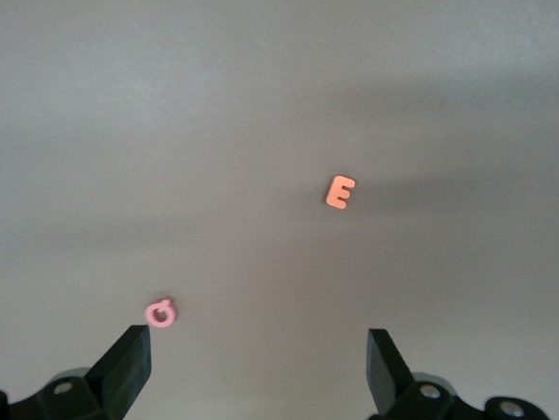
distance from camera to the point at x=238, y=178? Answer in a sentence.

The point at x=238, y=178 sits 0.375 m from the camera.

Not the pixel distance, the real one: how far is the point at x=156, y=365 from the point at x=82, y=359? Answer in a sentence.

Measured point to point, the point at x=156, y=365 and the point at x=82, y=359 are 0.091 m apart.

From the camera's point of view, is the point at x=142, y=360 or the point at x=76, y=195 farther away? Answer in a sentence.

Given the point at x=76, y=195 and the point at x=142, y=360, the farther one from the lens is the point at x=76, y=195.

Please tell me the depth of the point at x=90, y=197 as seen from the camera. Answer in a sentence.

The depth of the point at x=90, y=197 is 0.385 m.

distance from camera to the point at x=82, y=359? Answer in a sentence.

In this image, the depth of the point at x=82, y=359 is roughly 0.450 m.

